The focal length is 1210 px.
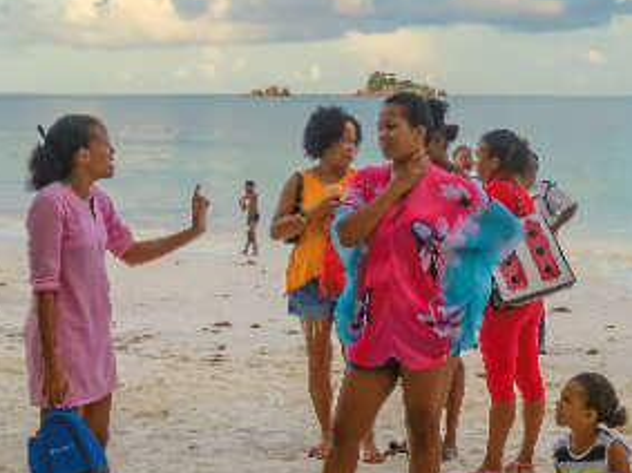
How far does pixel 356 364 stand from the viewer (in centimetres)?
496

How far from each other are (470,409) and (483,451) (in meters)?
1.39

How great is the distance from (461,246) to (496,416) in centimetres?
165

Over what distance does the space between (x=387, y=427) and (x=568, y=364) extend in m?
3.76

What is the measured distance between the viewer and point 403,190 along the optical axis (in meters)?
4.79

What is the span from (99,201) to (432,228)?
1346 millimetres

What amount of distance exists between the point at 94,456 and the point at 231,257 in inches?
705

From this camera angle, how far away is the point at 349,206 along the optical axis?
4949mm

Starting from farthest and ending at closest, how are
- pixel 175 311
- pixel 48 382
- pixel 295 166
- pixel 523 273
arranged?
pixel 295 166 → pixel 175 311 → pixel 523 273 → pixel 48 382

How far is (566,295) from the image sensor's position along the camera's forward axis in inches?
683

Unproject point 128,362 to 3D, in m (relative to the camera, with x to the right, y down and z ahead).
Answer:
(-1.62, 1.09, 10.32)

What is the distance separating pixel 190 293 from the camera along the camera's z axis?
1632 cm

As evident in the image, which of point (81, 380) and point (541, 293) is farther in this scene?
point (541, 293)

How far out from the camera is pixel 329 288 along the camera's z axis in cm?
636

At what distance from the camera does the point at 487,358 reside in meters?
6.47

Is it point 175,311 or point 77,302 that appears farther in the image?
point 175,311

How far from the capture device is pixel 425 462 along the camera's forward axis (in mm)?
5078

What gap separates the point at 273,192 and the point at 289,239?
38.7 meters

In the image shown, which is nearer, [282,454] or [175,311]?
[282,454]

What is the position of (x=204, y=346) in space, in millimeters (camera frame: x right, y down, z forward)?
(-1100, 1088, 11783)

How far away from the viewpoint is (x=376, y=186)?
16.3 ft

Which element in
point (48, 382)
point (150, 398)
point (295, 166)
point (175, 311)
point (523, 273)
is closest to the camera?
point (48, 382)

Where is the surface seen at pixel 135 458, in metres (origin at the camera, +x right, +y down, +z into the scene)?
(-1.07, 1.31, 7.00)
